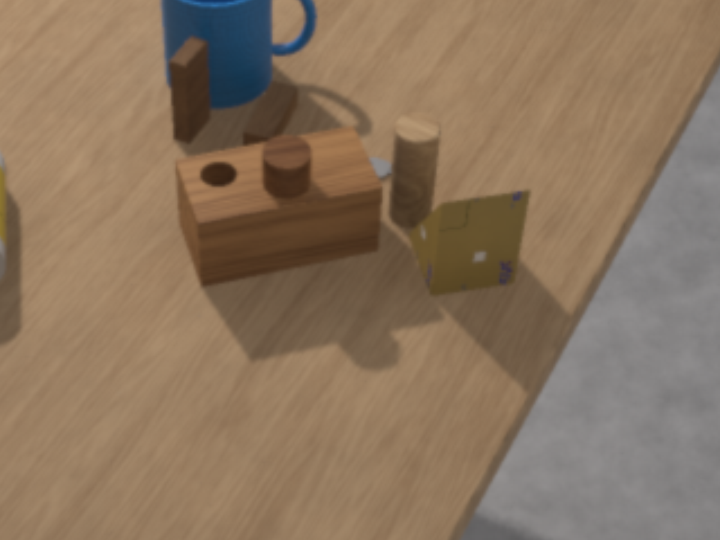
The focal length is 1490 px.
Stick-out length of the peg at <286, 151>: 0.030 m
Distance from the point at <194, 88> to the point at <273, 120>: 0.070 m
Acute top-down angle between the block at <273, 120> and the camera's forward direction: 15°
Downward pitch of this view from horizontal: 46°
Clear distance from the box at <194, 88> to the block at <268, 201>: 0.085 m
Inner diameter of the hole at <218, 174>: 0.027 m
